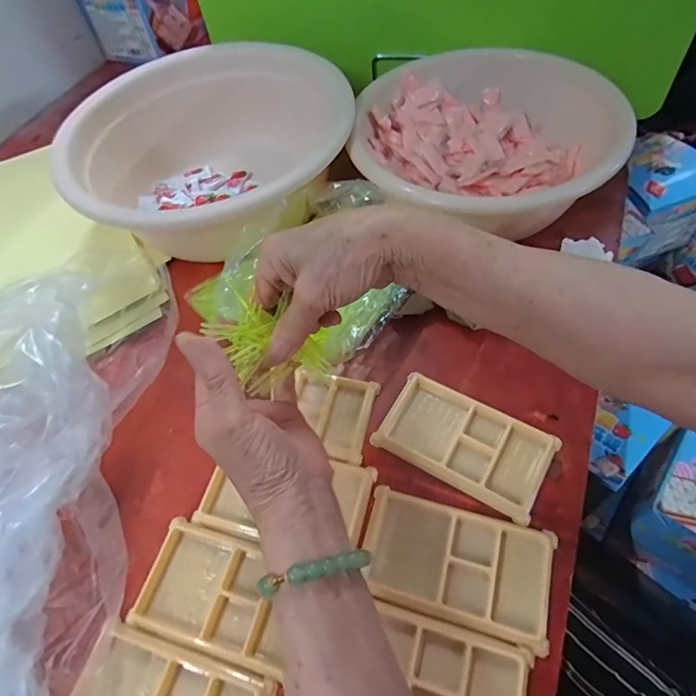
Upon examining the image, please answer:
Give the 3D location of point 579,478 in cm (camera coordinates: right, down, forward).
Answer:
(18.6, 10.5, 37.1)

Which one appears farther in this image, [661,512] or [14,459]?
[661,512]

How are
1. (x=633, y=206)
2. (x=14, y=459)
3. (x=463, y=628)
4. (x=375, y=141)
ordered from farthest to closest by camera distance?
(x=633, y=206) → (x=375, y=141) → (x=14, y=459) → (x=463, y=628)

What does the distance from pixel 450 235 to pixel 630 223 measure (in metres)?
0.610

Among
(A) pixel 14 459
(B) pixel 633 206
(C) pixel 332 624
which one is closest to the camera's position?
(C) pixel 332 624

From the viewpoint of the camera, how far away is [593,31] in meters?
0.608

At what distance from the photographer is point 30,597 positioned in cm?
33.2

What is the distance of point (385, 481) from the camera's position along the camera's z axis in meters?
0.386

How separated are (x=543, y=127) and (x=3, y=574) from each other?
69.9 cm

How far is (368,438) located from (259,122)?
46.9 centimetres

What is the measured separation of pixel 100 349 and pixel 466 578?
416 mm

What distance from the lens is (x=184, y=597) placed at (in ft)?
1.184

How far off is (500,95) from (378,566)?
0.573m

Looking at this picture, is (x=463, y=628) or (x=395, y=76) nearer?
(x=463, y=628)

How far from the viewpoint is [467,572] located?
0.344 m

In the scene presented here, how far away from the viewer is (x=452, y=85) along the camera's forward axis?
58.2 cm

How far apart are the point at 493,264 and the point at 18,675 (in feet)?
1.335

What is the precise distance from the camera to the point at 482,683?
30.7 cm

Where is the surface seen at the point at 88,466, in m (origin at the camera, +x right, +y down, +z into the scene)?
(-0.215, 0.098, 0.384)

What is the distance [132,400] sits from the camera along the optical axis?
0.454 m

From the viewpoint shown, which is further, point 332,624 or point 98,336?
point 98,336

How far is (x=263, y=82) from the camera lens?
0.596 meters

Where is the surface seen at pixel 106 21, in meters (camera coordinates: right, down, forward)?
(-0.425, -0.575, 0.814)
